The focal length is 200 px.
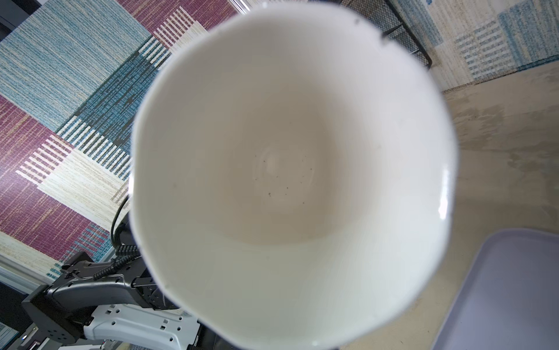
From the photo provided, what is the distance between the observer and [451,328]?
9.28 inches

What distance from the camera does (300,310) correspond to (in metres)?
0.064

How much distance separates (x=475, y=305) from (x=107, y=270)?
51.0 centimetres

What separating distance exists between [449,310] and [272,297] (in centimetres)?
30.5

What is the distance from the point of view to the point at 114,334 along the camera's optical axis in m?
0.358

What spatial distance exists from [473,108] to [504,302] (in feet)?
1.145

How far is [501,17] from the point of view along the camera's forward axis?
36.0cm

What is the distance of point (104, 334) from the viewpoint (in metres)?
0.354

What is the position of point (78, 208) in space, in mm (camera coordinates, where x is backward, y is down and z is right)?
(-589, 100, -593)

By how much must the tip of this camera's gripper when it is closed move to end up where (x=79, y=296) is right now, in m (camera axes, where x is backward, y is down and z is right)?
(-0.223, 0.137, -0.318)

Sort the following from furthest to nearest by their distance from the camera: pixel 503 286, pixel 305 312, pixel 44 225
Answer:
pixel 44 225
pixel 503 286
pixel 305 312

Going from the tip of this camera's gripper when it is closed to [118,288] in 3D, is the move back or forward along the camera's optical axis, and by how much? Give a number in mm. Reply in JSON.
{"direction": "forward", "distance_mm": 209}

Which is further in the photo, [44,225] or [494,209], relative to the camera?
[44,225]

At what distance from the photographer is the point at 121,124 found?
0.617 meters

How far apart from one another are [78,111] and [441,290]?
0.922 metres

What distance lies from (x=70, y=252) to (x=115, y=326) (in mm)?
396

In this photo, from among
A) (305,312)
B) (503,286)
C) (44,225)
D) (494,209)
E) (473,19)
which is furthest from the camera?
(44,225)

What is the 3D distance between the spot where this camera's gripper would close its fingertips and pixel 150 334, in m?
0.436

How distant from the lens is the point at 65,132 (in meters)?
0.571

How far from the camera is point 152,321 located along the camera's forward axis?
382 millimetres

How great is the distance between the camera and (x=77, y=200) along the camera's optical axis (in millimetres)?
587

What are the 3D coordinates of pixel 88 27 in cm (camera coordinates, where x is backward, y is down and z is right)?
(-57.4, -39.7, -54.9)

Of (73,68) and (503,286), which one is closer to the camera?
(503,286)

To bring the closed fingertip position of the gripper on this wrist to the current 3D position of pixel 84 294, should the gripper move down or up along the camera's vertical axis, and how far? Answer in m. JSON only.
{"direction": "down", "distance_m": 0.132}

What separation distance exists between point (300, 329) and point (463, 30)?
1.988 ft

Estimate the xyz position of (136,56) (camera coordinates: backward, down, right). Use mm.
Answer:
(-621, -344, -442)

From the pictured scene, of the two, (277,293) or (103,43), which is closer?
(277,293)
